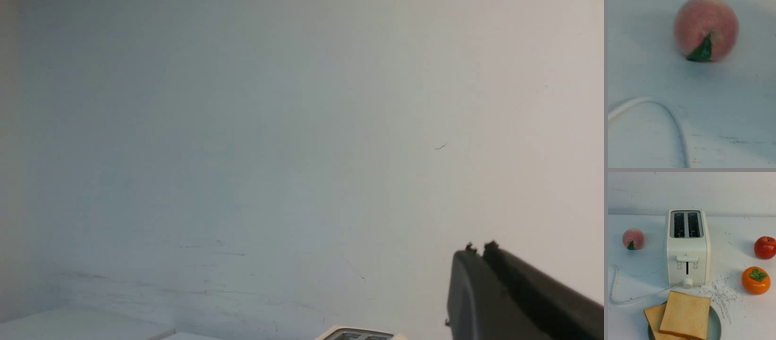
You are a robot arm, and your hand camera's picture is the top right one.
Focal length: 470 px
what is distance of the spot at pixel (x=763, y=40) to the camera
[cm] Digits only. 65.4
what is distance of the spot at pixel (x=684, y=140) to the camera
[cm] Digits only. 47.4
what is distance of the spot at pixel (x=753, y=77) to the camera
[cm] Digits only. 58.2
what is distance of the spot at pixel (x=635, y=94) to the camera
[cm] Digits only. 52.2
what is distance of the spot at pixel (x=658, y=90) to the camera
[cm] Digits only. 53.4
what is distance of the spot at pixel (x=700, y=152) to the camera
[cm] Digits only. 46.9
